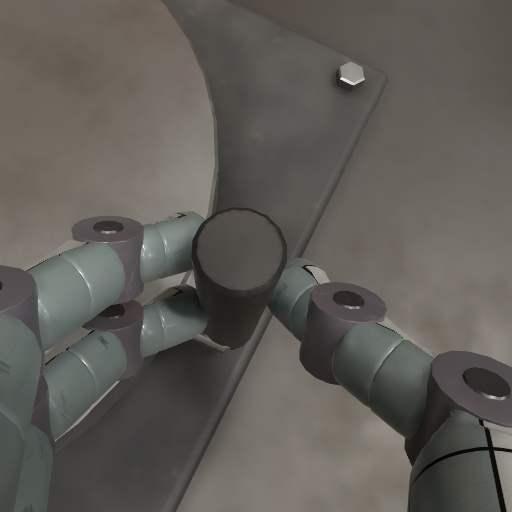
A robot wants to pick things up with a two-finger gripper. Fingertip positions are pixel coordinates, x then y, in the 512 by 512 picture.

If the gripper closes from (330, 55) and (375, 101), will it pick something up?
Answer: Yes

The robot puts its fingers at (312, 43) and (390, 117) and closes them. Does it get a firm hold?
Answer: Yes

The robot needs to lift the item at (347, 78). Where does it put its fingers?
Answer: [[316, 67], [382, 93]]

